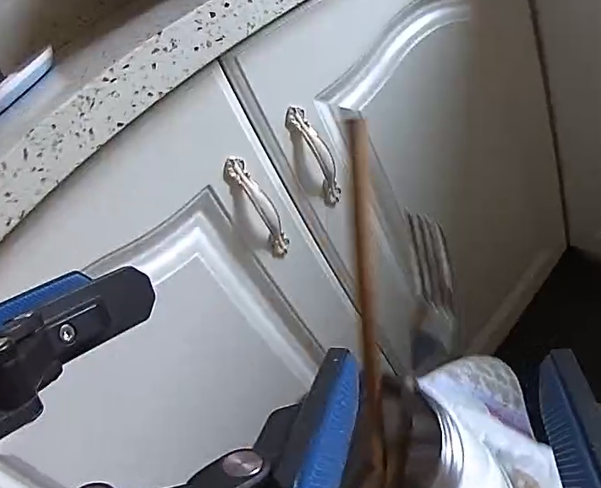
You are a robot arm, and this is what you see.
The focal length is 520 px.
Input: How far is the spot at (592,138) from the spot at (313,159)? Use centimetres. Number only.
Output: 49.2
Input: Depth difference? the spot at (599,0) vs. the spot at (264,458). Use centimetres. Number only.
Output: 44.2
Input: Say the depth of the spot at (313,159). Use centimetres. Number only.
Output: 48.1
